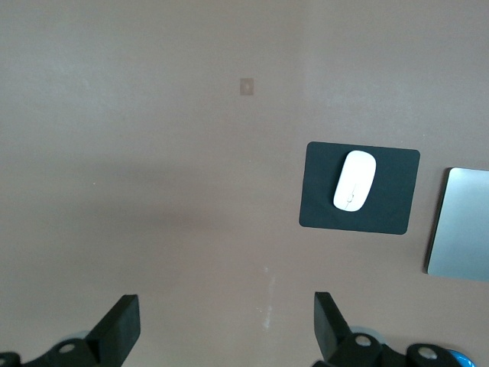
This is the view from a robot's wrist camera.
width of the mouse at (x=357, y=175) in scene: 5.8 cm.
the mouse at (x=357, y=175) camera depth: 53.2 cm.
